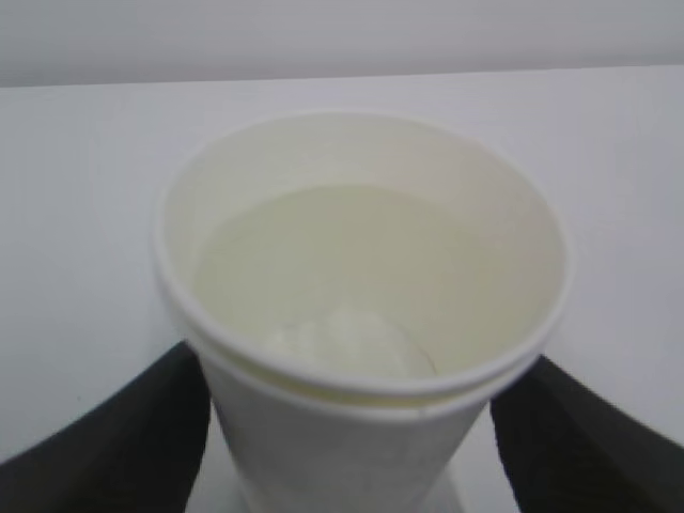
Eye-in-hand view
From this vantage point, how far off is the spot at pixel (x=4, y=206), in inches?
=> Its depth is about 8.5 in.
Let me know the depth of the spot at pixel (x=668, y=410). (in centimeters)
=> About 16.6 cm from the camera.
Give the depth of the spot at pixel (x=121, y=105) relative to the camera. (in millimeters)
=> Approximately 288 mm.
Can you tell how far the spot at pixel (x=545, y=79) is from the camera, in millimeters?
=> Roughly 364 mm from the viewpoint.
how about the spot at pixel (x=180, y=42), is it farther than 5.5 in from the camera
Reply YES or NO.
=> YES
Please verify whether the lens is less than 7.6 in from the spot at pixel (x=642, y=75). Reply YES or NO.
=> NO
